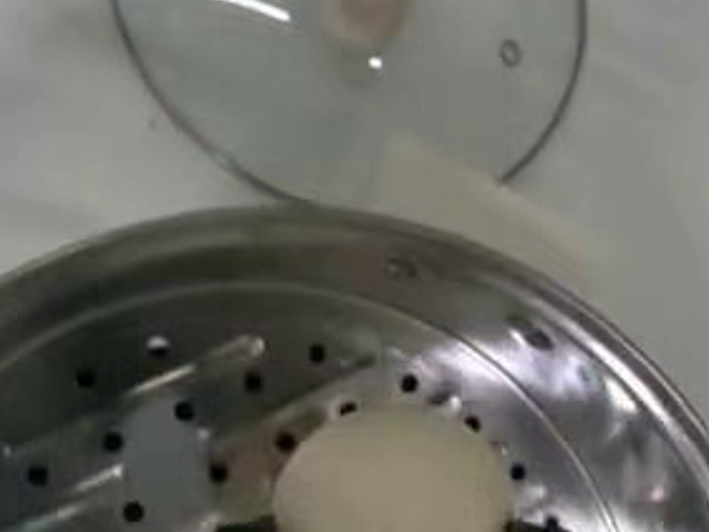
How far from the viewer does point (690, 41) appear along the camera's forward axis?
1.773 ft

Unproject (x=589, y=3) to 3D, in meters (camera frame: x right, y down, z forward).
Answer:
(0.144, -0.159, 0.523)

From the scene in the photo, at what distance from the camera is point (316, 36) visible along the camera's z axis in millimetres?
469

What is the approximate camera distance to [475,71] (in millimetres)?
491

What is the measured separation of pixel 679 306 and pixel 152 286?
1.139ft

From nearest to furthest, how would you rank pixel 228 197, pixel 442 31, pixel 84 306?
pixel 84 306
pixel 228 197
pixel 442 31

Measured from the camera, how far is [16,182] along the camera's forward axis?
413mm

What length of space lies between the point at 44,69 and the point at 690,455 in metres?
0.353

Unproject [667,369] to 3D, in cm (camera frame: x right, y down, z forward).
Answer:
(18.6, 6.2, 48.8)

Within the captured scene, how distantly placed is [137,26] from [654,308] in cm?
33.4

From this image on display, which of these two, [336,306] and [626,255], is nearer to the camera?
[336,306]

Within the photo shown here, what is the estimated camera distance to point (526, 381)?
28.0cm

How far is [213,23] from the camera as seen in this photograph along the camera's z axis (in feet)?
1.494

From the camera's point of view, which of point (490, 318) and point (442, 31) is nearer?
point (490, 318)

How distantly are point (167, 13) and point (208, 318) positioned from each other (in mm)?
232

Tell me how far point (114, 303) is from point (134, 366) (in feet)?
0.075

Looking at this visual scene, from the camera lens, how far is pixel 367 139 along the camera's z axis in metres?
0.464

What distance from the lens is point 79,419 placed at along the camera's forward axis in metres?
0.261

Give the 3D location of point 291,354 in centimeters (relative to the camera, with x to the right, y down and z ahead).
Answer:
(-2.2, 3.0, 28.0)

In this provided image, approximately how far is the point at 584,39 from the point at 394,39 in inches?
4.77

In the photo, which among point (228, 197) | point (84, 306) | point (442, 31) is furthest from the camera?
point (442, 31)

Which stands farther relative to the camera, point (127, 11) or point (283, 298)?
point (127, 11)

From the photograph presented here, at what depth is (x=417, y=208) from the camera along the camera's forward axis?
46.5 cm
